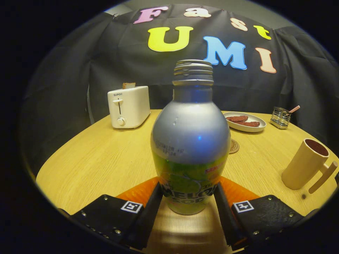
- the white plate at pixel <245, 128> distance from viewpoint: 13.0 inches
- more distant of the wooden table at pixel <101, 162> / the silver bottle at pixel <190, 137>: The wooden table
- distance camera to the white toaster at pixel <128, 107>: 14.4 inches
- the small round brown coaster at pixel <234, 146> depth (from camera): 10.7 inches
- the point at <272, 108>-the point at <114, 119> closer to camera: The point at <114, 119>
